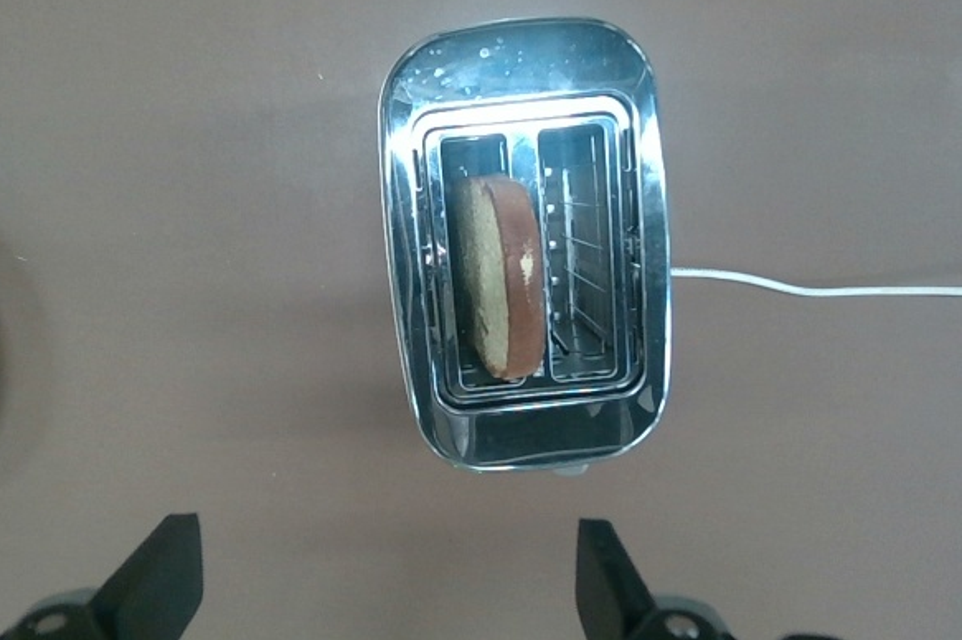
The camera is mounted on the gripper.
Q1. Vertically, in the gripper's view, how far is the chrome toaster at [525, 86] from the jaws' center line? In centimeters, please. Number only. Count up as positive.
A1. 15.1

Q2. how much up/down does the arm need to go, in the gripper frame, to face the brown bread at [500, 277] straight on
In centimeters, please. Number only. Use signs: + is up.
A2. 5.4

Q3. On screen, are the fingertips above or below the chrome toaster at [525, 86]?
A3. below

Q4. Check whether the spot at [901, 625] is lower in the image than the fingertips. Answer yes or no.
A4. yes

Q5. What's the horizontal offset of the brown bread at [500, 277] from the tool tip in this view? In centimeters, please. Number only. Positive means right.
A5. 4.2

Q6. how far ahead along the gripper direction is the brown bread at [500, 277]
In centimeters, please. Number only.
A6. 15.1

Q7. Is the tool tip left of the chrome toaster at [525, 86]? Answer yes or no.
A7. yes

